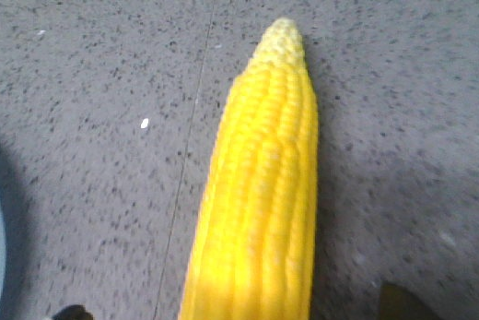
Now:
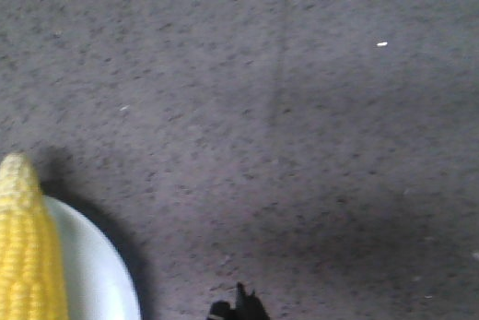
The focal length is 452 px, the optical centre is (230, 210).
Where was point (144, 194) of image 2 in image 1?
[43, 125]
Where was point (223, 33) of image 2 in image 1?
out of view
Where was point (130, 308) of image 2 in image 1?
out of view
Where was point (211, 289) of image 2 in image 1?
[101, 241]
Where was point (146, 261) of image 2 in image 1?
[32, 202]
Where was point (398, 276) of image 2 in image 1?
[333, 245]
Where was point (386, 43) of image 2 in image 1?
out of view
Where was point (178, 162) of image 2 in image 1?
[88, 93]
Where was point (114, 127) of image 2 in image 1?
[26, 51]
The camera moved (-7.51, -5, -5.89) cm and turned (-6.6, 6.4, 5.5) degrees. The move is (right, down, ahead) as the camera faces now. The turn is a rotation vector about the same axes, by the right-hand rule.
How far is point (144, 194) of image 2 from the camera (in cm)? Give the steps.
Match in image 1: (43, 125)
Lens distortion: small
Without the rotation = (43, 125) rotated by (6.6, -6.4, -5.5) degrees = (-36, 86)
Shift in x = -36 - 144 = -180 px
Pixels from centre = -36 - 230 = -266 px
Depth = (focal length · move right - pixels from centre · move ahead) / shift = (452 · (-7.51) - (-266) · (-5.89)) / (-180) = (-3394.52 - 1566.74) / (-180) = -4961.26 / (-180) = 27.6 cm
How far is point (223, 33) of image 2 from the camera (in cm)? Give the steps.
Match in image 1: out of view, so can't triangulate
Depth by eye ≈ 28.8 cm
